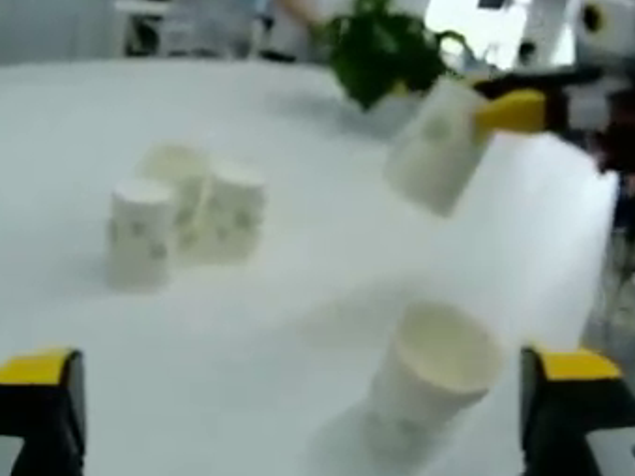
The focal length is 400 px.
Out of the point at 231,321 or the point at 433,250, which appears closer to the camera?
the point at 231,321

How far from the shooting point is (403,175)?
261 millimetres

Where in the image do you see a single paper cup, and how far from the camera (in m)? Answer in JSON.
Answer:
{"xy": [429, 379], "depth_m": 0.199}

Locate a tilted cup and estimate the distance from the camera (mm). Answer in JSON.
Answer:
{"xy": [439, 150], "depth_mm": 249}

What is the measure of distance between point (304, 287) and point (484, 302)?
0.210 m

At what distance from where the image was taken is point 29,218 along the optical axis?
0.337 m

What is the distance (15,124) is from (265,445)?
59.8 centimetres

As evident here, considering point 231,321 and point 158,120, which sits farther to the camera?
point 158,120

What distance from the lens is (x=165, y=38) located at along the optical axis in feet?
7.591

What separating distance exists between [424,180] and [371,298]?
0.168m

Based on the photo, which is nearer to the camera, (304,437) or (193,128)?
(304,437)

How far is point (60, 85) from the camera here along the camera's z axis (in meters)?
0.676

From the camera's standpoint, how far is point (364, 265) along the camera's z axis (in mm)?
438

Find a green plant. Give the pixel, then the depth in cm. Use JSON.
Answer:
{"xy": [383, 51], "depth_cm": 71.2}

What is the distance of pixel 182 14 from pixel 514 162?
234.6 centimetres

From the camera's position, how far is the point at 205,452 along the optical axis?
220 millimetres

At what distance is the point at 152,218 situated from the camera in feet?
0.941

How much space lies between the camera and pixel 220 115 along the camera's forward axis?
2.390 ft

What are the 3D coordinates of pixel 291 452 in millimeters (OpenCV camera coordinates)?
(-15, 143, 237)

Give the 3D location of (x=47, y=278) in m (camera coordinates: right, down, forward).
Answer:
(-0.231, 0.043, 0.288)
